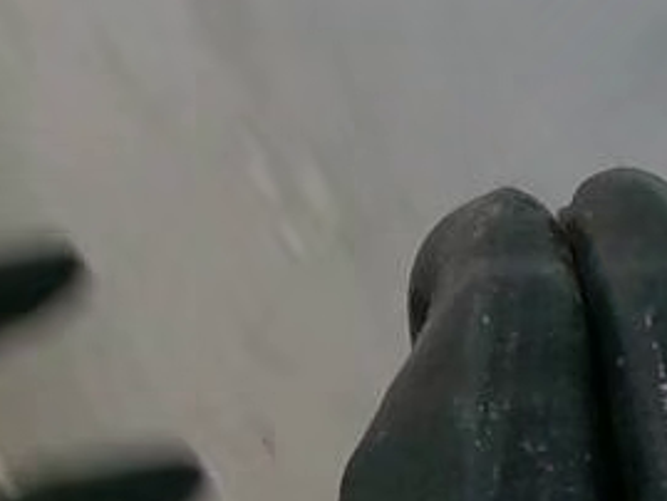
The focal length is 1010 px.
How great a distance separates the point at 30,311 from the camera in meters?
0.268

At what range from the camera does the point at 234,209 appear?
41.6 centimetres

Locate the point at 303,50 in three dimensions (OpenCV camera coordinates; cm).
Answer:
(-0.9, -6.2, 31.6)

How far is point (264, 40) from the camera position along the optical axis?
1.108ft

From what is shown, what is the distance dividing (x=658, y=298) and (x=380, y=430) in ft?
0.070

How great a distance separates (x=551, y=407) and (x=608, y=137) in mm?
158

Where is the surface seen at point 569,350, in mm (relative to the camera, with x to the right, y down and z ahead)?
(16, 7, 68)

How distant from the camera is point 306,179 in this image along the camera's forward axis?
0.348 m

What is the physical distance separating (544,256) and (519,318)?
0.034 feet

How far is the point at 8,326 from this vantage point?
0.874 ft

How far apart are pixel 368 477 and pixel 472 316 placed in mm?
13

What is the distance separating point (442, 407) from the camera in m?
0.064

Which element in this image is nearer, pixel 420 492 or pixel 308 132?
pixel 420 492

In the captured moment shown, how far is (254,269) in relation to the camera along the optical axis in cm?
42.0

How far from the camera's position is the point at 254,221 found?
40.3cm

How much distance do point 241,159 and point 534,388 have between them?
333 mm

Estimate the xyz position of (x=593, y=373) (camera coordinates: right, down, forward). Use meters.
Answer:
(0.018, 0.009, 0.069)

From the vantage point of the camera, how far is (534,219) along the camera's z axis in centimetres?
8.8
